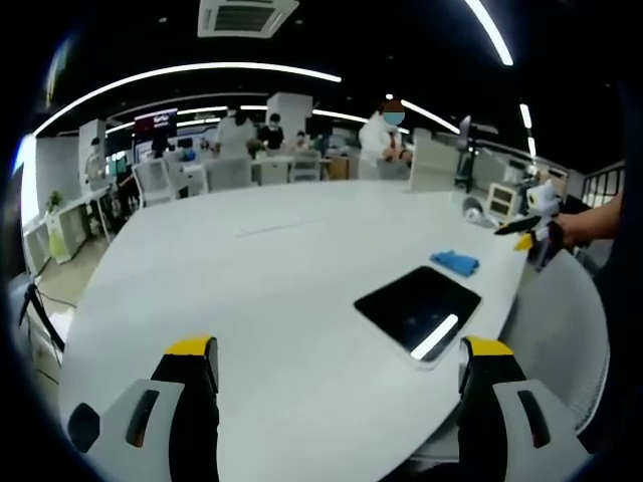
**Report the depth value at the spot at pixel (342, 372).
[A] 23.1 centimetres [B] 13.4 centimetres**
A

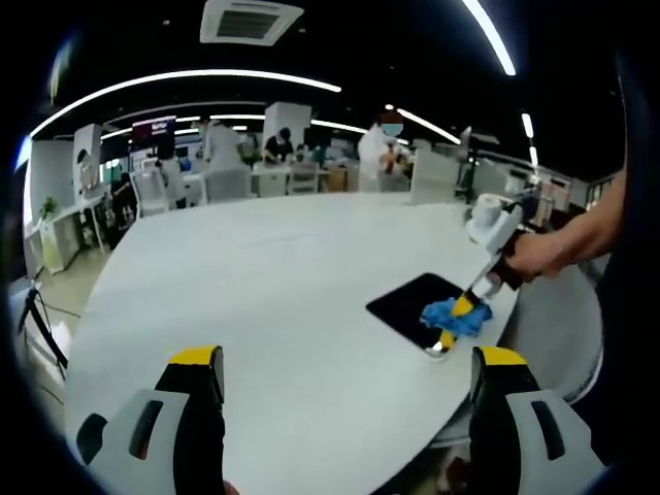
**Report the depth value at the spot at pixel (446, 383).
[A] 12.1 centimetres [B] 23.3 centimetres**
B

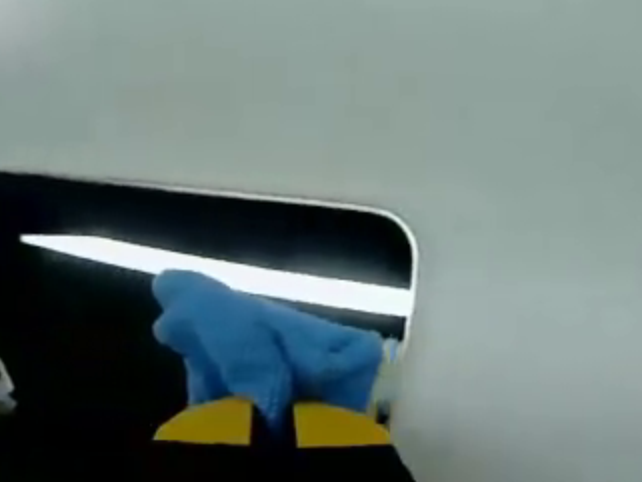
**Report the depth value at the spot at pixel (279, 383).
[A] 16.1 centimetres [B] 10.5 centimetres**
B

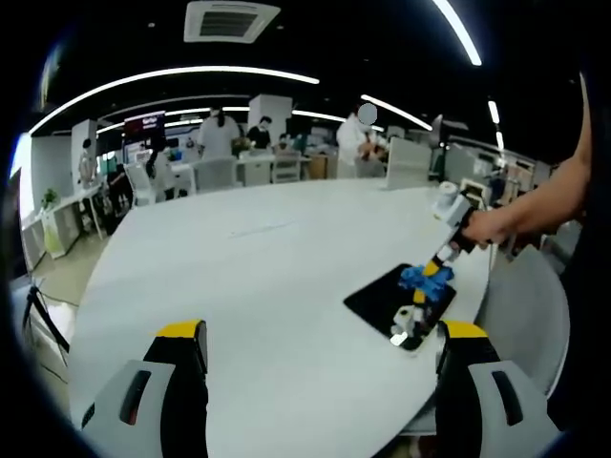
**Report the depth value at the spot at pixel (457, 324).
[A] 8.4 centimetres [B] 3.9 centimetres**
A

